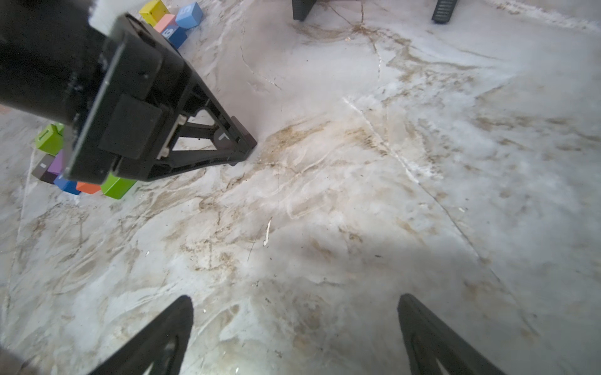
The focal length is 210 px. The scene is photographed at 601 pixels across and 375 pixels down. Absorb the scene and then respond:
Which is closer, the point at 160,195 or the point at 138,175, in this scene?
the point at 138,175

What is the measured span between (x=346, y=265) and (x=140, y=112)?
13.1 centimetres

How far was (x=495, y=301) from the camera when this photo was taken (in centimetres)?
10.1

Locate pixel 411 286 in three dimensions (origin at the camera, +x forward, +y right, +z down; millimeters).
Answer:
(113, 62, 50)

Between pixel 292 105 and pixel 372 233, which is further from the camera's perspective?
pixel 292 105

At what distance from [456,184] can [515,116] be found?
55mm

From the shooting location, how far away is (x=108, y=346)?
0.157m

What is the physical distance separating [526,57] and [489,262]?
0.134 meters

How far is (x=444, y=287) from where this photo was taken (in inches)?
4.28

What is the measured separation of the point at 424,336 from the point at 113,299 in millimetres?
220

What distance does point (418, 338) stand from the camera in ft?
0.267

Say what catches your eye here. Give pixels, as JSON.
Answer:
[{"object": "yellow cube", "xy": [152, 11]}]

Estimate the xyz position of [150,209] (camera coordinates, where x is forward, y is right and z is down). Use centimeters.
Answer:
(19.7, -13.6, 2.0)

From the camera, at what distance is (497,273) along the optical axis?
0.343ft

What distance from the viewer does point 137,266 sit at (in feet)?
0.580

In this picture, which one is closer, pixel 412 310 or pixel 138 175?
pixel 412 310

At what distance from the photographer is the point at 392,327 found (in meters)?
0.109

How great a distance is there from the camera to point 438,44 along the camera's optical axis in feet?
0.545
